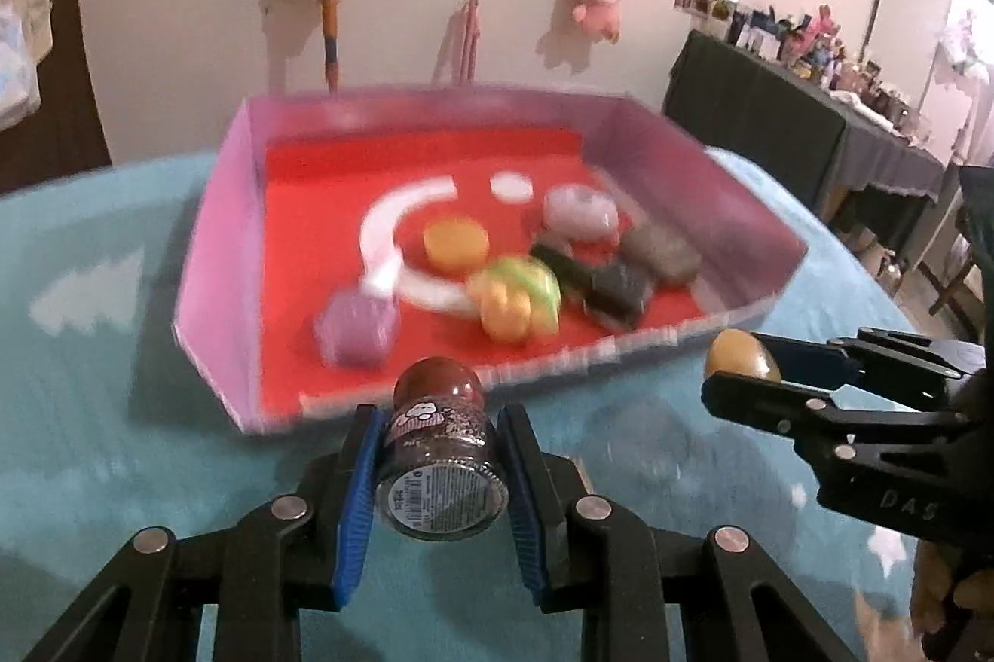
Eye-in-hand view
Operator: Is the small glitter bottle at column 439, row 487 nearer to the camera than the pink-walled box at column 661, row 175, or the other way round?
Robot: The small glitter bottle
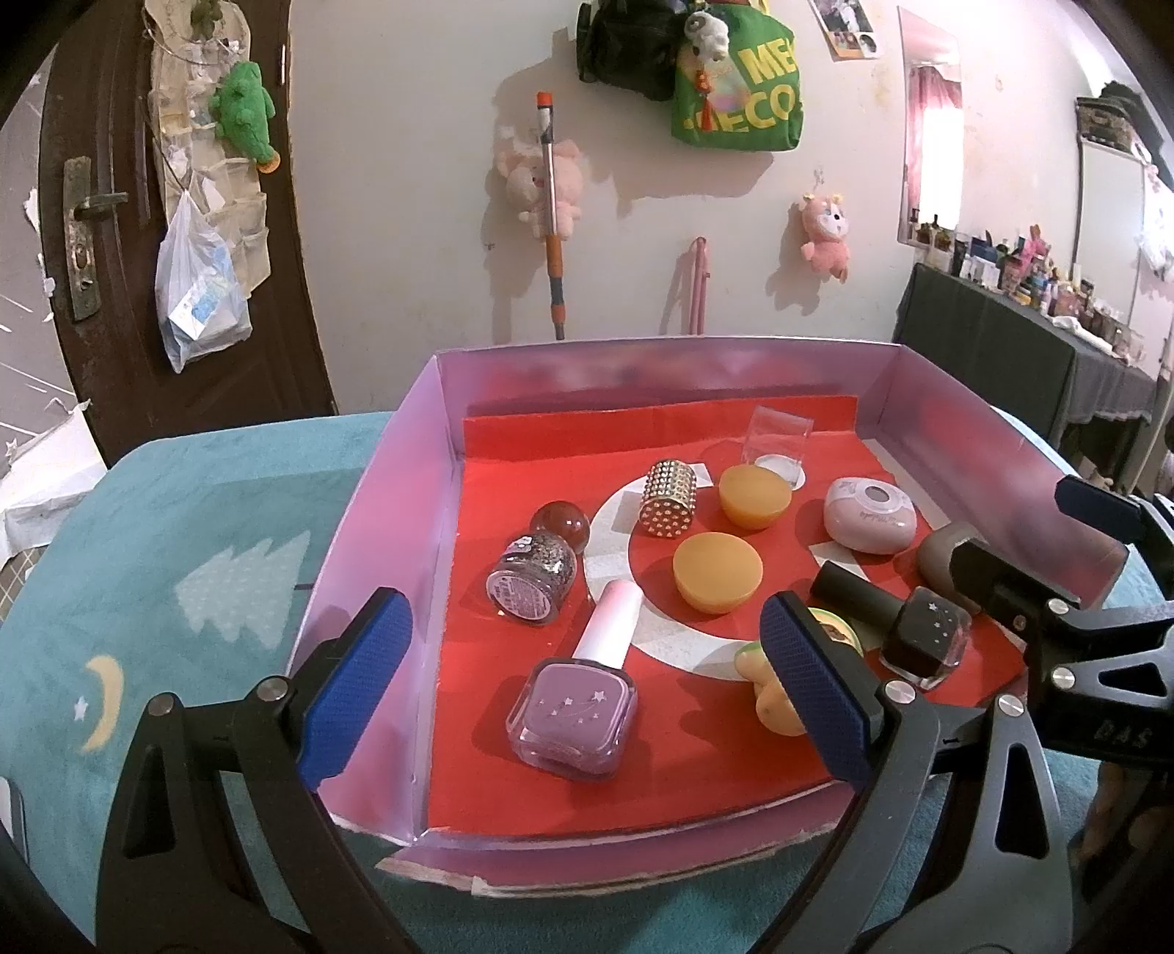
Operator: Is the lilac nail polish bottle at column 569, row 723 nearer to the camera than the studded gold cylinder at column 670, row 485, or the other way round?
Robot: The lilac nail polish bottle
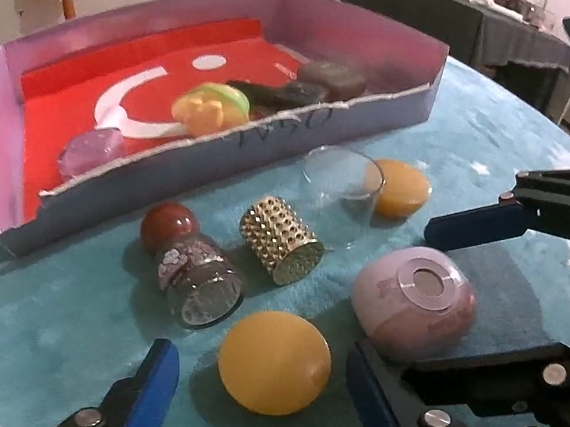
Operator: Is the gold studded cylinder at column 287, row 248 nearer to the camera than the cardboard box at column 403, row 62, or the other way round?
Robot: The gold studded cylinder
